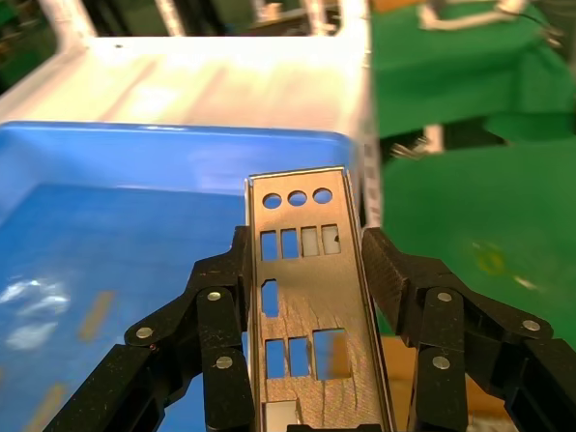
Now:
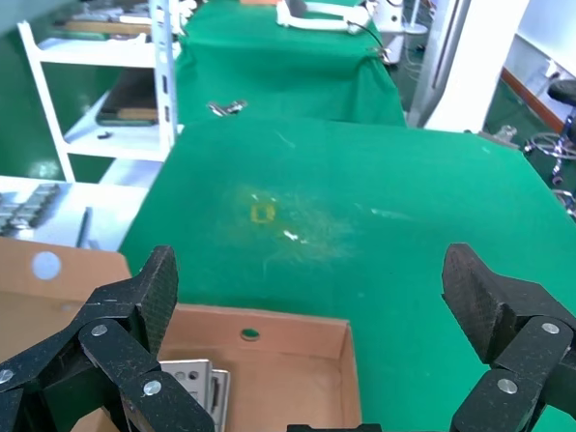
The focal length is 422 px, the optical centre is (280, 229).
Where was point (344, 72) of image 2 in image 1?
[504, 64]
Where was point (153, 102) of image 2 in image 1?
hidden
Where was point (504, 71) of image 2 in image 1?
out of view
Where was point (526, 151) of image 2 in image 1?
out of view
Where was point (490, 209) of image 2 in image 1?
out of view
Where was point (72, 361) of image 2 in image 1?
on the gripper
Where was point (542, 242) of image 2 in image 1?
out of view
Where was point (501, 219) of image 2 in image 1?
out of view
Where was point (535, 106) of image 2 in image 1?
out of view
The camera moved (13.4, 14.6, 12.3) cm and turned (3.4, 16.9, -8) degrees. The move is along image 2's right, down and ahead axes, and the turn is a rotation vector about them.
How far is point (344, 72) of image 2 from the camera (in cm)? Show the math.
Match in image 1: (504, 64)
Lens distortion: small
Corrected for the turn = (504, 64) rotated by (-3.4, -16.9, 8) degrees = (376, 128)
Shift in y = 128 − 72 = 56 px
Pixels from centre = 128 − 229 = -101 px
Depth = (focal length × move down − pixels from centre × move ahead) ÷ shift = (422 × 14.6 − (-101) × 12.3) ÷ 56 = (6161.2 − (-1242.3)) ÷ 56 = 7403.5 ÷ 56 = 132.2 cm
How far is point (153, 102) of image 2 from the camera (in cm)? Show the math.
Match in image 1: hidden, so can't triangulate
Depth ≈ 169.8 cm
